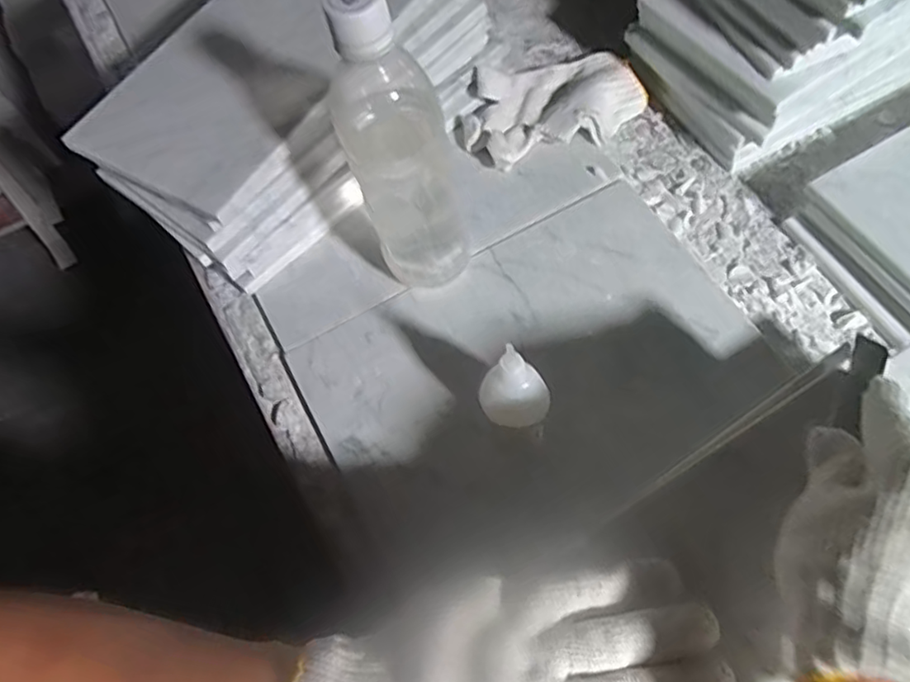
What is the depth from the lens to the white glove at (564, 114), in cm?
52.9
